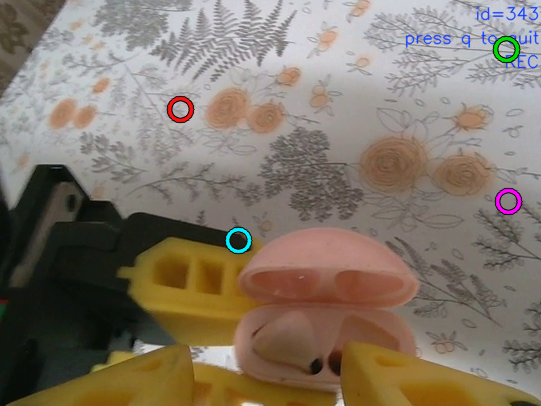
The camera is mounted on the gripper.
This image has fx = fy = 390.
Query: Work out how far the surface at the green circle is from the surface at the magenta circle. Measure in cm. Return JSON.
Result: {"answer_cm": 10.5}
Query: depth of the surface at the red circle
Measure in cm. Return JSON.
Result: {"answer_cm": 35.1}
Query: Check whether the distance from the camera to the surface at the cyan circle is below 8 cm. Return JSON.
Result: {"answer": false}
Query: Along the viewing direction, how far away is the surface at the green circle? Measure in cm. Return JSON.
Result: {"answer_cm": 25.2}
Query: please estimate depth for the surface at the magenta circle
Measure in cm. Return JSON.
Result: {"answer_cm": 21.6}
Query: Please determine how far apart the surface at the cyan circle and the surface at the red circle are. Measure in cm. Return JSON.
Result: {"answer_cm": 25.8}
